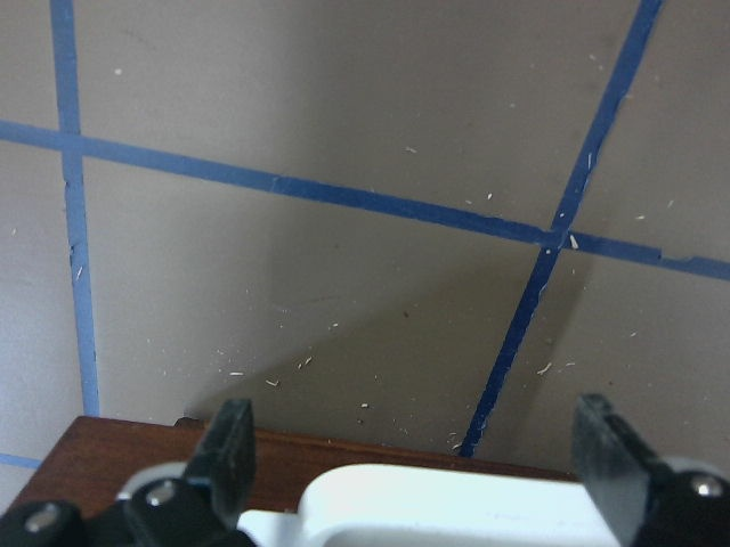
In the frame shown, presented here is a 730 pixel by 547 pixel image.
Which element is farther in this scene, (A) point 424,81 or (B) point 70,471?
(B) point 70,471

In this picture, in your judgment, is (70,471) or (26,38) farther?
(70,471)

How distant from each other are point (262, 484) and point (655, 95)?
26.9cm

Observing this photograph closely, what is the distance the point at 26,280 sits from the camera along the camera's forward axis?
11.36 inches

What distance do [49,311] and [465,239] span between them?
0.23 metres

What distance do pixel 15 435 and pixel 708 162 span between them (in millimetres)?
430

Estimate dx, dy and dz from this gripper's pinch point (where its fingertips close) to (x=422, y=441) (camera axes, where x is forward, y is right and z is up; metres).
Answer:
(0.175, 0.019, -0.067)

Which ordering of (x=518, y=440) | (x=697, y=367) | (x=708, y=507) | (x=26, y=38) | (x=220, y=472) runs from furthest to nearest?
(x=518, y=440)
(x=697, y=367)
(x=26, y=38)
(x=220, y=472)
(x=708, y=507)

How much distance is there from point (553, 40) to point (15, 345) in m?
0.33

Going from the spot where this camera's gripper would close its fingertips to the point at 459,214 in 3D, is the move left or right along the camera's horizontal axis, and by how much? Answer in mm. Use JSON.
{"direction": "right", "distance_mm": 30}

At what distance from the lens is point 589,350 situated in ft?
0.97

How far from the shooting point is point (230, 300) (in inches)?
11.37

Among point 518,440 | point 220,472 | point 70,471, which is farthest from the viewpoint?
point 518,440

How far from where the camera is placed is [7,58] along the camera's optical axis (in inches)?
9.21

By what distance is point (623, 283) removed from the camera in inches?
10.84

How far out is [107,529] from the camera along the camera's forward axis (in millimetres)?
96

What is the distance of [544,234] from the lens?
0.26m

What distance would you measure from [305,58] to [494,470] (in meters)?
0.26

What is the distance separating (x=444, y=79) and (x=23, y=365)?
0.952 feet

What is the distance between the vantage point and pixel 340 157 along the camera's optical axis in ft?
0.82

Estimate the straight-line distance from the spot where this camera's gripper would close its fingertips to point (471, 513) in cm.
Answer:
5.5

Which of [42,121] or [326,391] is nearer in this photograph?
[42,121]

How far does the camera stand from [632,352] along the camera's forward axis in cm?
29.6

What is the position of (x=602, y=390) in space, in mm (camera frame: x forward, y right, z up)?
(309, 133, -69)

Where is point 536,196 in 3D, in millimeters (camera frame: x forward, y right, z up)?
(255, 78, 36)

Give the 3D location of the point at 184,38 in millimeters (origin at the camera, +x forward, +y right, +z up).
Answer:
(227, -81, 100)

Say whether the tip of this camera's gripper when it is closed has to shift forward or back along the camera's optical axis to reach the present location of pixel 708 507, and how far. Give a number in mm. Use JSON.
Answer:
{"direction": "back", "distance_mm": 70}
